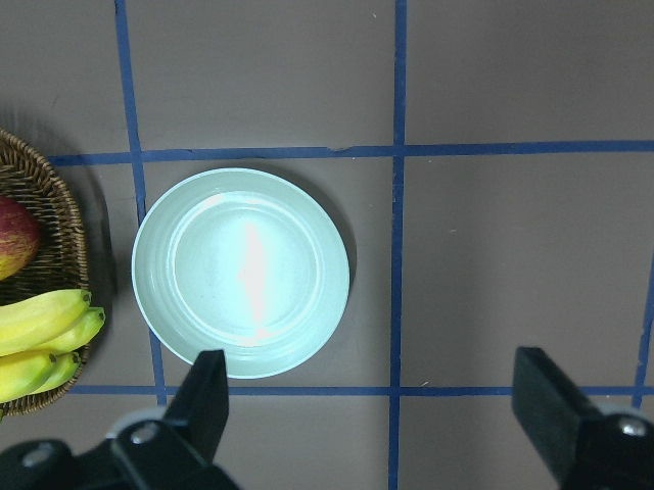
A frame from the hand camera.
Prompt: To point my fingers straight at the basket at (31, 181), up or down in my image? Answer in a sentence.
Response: Nudge it up.

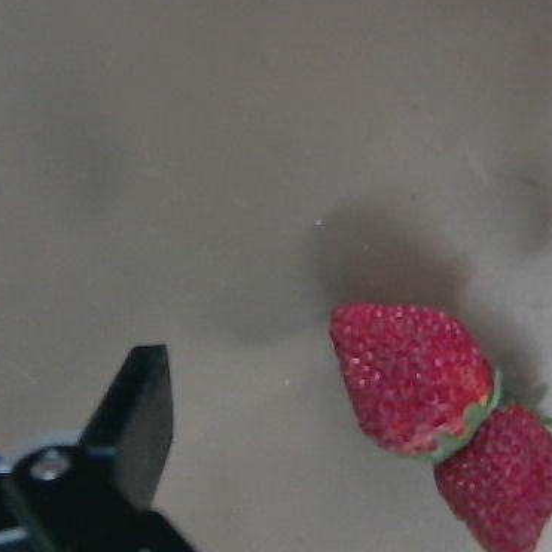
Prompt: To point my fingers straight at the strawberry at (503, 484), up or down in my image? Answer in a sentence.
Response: Nudge it down.

